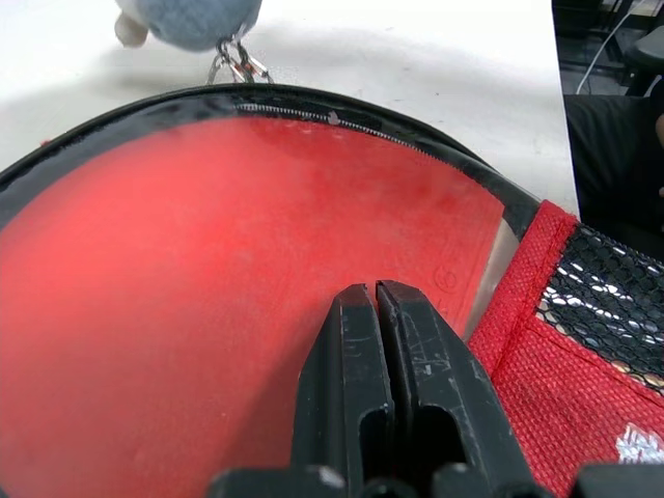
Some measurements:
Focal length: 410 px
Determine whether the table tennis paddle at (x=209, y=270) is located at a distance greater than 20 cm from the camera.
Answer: no
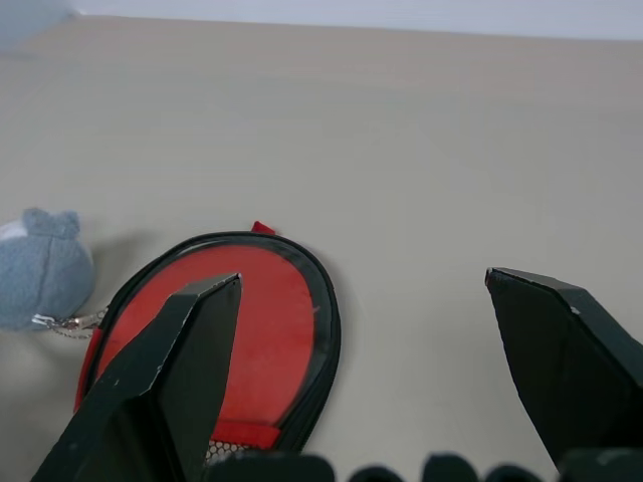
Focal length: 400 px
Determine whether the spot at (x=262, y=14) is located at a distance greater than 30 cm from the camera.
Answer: yes
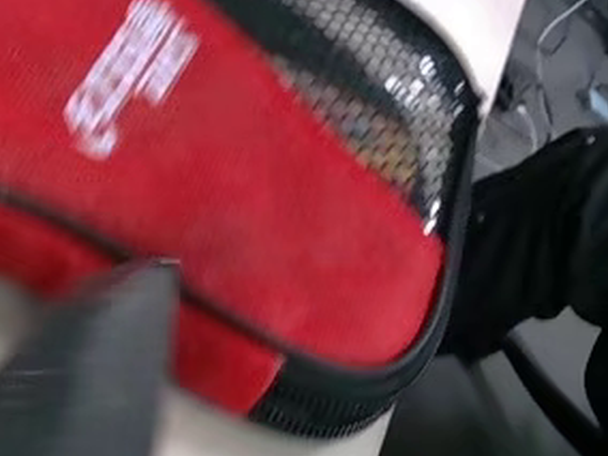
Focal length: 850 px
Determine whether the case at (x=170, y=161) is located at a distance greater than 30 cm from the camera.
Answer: no
